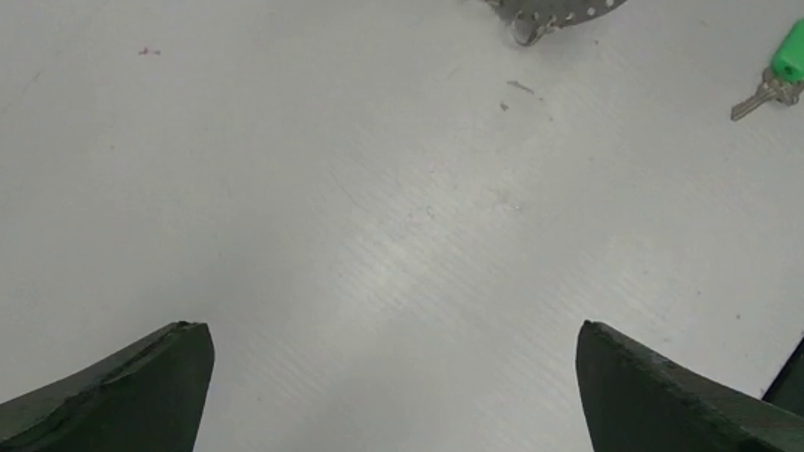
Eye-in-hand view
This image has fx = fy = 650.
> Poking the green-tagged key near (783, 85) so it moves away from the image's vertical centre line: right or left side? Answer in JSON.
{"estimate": "left"}
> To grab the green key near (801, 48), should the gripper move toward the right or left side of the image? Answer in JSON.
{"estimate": "right"}
